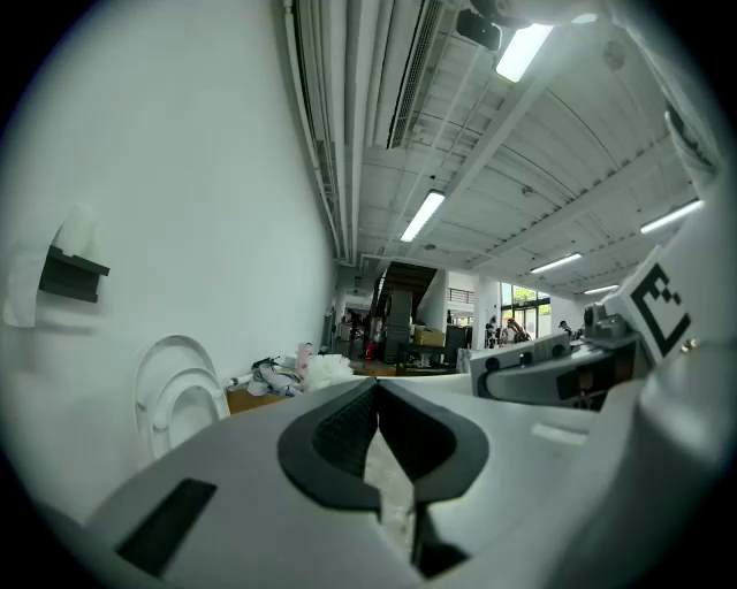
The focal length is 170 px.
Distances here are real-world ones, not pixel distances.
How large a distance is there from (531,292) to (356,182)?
5229 mm

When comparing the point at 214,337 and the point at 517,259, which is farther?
the point at 517,259

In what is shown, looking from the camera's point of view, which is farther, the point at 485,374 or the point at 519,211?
the point at 519,211

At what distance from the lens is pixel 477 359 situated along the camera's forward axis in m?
0.134

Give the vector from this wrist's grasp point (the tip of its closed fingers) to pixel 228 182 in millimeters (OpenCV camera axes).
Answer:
(-700, -592, 514)

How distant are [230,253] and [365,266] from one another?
3890 mm

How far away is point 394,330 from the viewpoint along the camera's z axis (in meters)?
3.792

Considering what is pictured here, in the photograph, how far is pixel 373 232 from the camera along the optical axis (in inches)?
130.16

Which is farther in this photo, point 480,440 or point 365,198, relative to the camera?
point 365,198

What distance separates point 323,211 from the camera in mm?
2455

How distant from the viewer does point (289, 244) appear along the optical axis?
5.027 ft

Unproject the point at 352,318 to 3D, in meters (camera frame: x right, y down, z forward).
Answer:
(-0.482, 0.712, 4.735)

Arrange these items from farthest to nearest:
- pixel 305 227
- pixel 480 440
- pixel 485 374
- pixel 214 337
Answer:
pixel 305 227 > pixel 214 337 > pixel 485 374 > pixel 480 440

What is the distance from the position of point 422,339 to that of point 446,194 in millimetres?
2725

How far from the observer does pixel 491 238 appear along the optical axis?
2.728 meters

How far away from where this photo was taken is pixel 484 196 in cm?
187.5

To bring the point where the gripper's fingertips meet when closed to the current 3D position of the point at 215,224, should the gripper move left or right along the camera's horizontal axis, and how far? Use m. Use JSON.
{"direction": "left", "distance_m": 0.730}

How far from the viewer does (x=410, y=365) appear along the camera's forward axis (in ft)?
10.888

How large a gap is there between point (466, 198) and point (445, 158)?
70.6cm

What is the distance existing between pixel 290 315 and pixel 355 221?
167.1cm

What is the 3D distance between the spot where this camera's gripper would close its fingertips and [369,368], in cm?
352.5

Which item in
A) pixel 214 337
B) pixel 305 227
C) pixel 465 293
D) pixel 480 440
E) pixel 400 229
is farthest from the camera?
pixel 465 293

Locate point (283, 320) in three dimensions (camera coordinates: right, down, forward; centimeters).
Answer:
(-85.5, 27.8, 160.4)

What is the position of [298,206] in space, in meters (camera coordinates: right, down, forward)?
(-0.716, -0.862, 1.567)

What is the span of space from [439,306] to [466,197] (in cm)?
269.4

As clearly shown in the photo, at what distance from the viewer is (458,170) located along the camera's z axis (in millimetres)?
1629

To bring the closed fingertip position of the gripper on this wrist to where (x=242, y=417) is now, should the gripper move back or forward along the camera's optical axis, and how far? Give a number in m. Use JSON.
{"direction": "back", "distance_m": 0.055}
